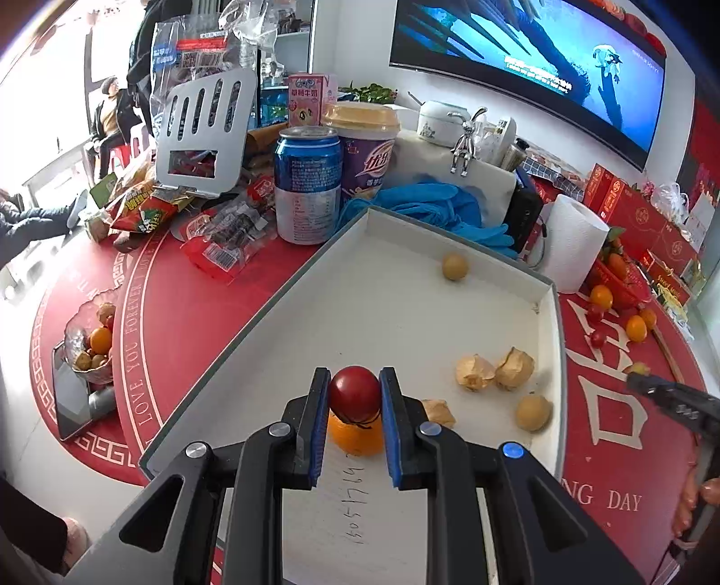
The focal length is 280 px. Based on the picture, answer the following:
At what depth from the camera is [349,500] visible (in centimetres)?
12.3

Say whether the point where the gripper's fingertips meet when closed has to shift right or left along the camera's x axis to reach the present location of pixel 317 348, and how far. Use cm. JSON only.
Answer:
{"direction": "left", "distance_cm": 2.4}

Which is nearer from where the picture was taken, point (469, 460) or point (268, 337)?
point (469, 460)

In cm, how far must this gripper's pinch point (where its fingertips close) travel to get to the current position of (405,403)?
4.2

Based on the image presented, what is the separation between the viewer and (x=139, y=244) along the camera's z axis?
26.1 centimetres

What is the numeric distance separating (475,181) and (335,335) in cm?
22.7

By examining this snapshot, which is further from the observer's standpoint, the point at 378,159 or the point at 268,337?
the point at 378,159

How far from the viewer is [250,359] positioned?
0.165 metres

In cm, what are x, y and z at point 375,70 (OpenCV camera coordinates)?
(15.4, -162.4, 137.4)

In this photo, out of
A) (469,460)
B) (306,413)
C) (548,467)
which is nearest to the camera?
(469,460)

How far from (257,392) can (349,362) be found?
0.211ft

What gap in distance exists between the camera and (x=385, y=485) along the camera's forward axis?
0.426ft

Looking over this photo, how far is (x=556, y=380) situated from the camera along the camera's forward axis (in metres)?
0.155

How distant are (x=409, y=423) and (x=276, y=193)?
226mm

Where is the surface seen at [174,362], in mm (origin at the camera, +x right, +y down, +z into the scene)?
(-132, 41, 171)

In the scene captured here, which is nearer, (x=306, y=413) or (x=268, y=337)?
(x=306, y=413)

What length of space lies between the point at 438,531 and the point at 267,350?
0.155 metres

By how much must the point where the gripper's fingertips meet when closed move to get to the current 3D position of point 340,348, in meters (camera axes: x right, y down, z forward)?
(-0.009, -0.006, 0.060)

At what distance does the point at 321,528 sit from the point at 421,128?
0.363m

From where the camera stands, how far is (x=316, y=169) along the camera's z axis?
0.695ft

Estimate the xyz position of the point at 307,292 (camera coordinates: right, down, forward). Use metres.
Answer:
(-0.035, -0.011, 0.208)

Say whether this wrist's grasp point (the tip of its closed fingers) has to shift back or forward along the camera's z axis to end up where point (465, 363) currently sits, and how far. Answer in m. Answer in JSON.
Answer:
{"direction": "forward", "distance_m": 0.038}

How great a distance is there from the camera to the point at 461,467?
0.060 metres

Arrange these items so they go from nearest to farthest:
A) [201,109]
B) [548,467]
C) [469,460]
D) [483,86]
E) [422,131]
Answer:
[469,460] → [548,467] → [201,109] → [422,131] → [483,86]

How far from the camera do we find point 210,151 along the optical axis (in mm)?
218

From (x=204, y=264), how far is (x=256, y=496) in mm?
224

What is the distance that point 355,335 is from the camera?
0.199 m
